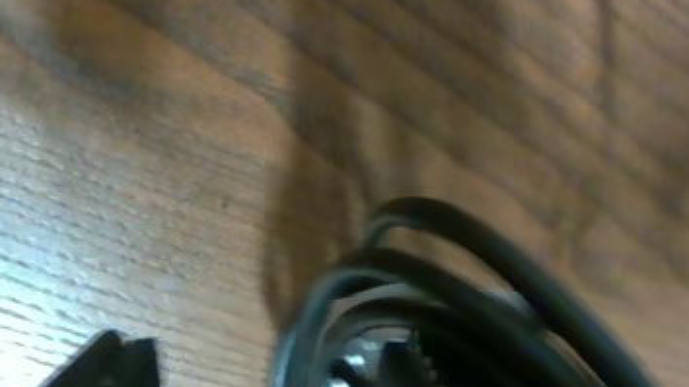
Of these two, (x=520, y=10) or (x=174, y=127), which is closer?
(x=174, y=127)

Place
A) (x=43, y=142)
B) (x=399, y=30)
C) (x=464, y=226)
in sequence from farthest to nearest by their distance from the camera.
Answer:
(x=464, y=226) > (x=399, y=30) > (x=43, y=142)

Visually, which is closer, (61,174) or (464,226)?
(61,174)

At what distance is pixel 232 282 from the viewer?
16.4 centimetres

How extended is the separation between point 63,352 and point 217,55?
0.267ft

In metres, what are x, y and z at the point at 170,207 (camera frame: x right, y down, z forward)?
(-0.043, 0.003, 0.151)

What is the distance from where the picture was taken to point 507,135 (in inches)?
7.32

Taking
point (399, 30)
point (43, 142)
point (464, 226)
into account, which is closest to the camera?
point (43, 142)

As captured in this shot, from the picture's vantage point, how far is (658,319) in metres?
0.24

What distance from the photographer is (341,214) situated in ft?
0.56

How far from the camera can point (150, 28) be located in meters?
0.14

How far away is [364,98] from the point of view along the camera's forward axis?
0.16 metres

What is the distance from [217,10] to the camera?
0.463 feet

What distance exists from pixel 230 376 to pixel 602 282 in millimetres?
125

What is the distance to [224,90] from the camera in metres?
0.15

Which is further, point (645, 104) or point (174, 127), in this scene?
point (645, 104)

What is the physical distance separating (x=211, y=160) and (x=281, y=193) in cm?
2.1

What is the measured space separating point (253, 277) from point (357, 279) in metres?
0.03

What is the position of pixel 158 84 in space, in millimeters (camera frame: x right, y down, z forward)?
(-43, -25, 140)

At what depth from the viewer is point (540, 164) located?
19.4 centimetres

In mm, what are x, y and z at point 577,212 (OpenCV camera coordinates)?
(71, 5, 206)

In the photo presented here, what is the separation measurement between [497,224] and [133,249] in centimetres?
10.6

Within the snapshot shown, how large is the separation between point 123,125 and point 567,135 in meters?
0.13
